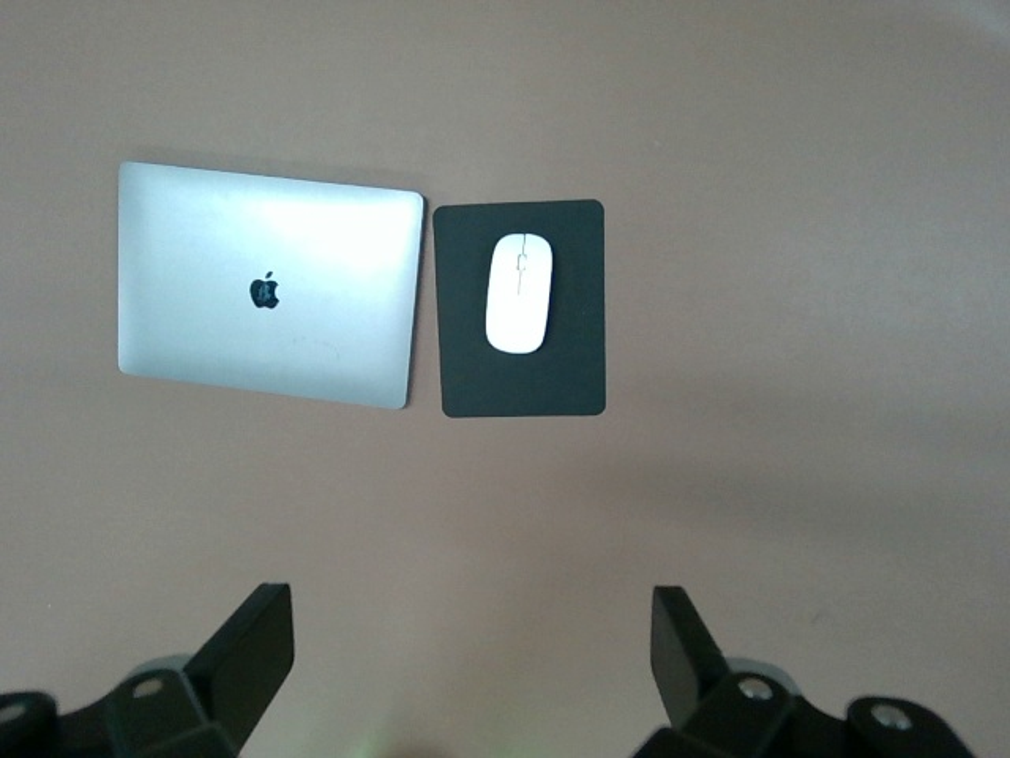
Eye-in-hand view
length (the white mouse located at 524,259) ... 114 millimeters
the white mouse located at 524,259 camera depth ... 581 millimeters
object width the white mouse located at 524,259 ... 61 millimeters
